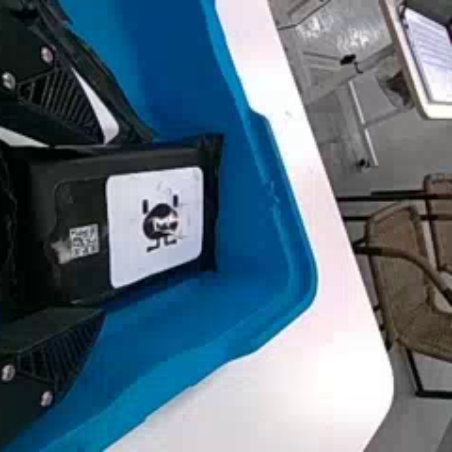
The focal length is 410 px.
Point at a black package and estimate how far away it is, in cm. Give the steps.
Location: (117, 208)
Edge pixels: (112, 152), (121, 289)
Span in the image = sqrt((121 - 112)^2 + (289 - 152)^2) = 137 px
Actual span: about 6.5 cm
Depth = focal length * actual span / span in the image = 410 * 6.5 / 137 = 19.5 cm
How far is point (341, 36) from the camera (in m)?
2.493
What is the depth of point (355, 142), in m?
2.194
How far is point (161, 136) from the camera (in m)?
0.281
